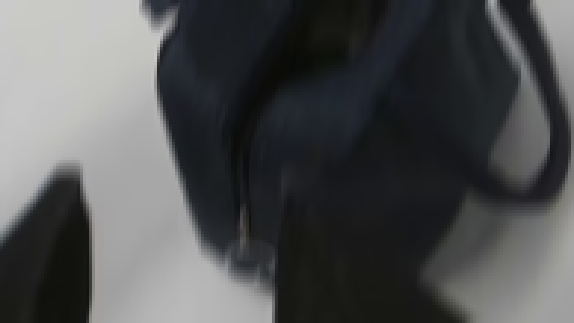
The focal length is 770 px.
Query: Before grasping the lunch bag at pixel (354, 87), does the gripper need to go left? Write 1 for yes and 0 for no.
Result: 0
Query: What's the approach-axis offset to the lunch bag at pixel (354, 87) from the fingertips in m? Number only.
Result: 0.215
